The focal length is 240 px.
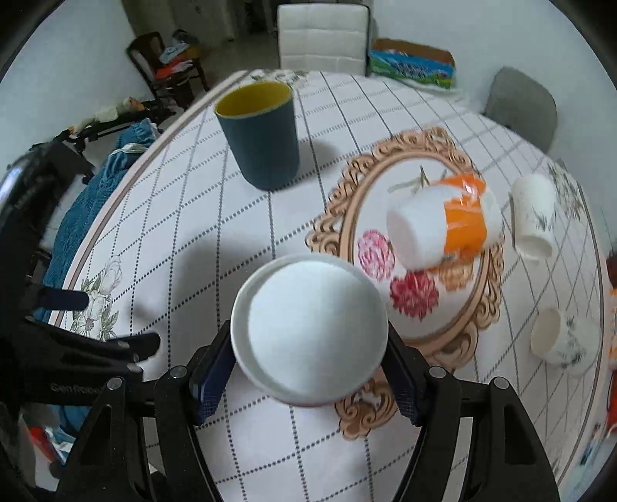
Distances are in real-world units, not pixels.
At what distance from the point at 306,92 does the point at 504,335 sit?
17.16 inches

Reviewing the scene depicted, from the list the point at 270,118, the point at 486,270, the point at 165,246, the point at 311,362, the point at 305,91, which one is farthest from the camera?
the point at 305,91

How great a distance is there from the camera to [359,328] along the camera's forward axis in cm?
8.7

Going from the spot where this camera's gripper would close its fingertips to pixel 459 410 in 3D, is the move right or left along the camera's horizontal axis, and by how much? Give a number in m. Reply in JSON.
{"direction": "right", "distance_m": 0.045}

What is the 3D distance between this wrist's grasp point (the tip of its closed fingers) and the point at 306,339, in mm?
44

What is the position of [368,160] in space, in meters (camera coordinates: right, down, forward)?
(0.070, -0.118, 0.251)

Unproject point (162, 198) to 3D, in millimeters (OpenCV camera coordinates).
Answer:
(-183, -81, 255)

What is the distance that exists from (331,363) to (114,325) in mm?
252

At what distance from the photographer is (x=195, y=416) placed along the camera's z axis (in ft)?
0.197

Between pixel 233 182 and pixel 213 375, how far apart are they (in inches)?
8.89

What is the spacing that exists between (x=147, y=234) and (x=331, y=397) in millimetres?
268

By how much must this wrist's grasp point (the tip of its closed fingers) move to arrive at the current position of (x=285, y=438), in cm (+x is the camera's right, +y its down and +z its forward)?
(-1.8, 10.1, 2.1)

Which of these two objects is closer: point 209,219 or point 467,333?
point 467,333

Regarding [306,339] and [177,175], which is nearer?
[306,339]

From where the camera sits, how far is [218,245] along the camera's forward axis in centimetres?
22.1

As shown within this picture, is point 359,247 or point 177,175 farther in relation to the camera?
point 177,175

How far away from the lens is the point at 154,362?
0.584 feet

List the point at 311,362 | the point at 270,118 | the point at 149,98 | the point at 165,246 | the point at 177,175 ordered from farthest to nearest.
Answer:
the point at 149,98, the point at 177,175, the point at 165,246, the point at 270,118, the point at 311,362

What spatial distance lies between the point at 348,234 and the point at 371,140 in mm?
144

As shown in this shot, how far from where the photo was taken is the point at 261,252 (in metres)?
0.214

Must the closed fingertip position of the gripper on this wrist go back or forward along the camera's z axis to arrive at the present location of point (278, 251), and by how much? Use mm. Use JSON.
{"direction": "forward", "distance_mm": 84}

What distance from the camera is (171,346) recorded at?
184 mm

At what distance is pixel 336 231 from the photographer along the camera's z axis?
0.217m

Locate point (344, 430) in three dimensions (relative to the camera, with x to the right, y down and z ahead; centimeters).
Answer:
(2.9, 13.0, 15.0)

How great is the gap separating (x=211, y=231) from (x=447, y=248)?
0.215m

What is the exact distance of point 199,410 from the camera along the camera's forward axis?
2.46 inches

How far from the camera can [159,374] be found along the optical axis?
0.571ft
